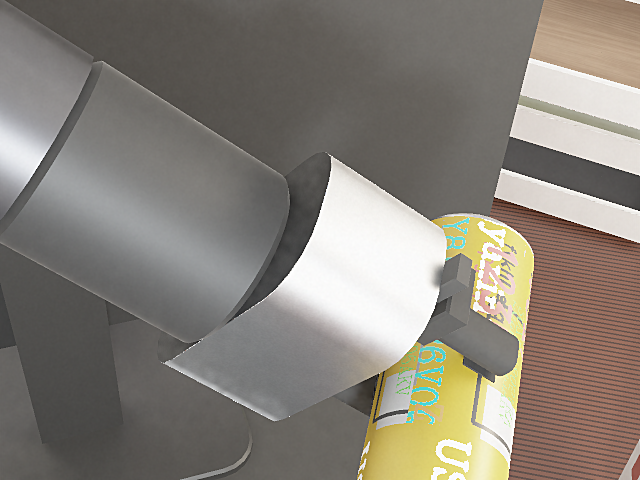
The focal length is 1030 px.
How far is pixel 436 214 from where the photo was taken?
697mm

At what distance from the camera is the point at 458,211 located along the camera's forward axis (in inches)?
27.63

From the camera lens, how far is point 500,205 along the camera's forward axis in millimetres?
1994

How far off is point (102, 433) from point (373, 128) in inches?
11.07

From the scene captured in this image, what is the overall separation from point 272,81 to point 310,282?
270 millimetres

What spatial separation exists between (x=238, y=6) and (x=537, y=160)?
161.3cm

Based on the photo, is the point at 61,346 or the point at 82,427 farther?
the point at 82,427

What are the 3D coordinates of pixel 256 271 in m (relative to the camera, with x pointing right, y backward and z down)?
(-0.020, -0.329, 0.010)

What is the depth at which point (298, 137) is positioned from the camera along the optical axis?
0.604 meters

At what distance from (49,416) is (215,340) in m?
0.367

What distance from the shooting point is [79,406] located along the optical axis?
0.679 m

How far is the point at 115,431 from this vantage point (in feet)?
2.314

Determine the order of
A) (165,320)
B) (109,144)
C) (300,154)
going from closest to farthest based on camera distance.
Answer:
(109,144), (165,320), (300,154)

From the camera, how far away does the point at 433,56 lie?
0.592m

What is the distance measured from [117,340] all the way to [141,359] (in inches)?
1.00

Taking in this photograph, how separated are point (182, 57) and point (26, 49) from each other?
234 millimetres

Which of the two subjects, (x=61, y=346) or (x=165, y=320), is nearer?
(x=165, y=320)

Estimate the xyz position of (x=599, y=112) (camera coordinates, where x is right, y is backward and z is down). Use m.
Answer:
(0.445, -1.645, -0.203)

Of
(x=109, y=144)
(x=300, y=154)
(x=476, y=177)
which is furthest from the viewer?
(x=476, y=177)

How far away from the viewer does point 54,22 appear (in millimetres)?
497

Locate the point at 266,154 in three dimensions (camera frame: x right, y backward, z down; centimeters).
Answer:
(-3.1, -60.5, -5.0)

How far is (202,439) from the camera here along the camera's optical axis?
70.5 centimetres
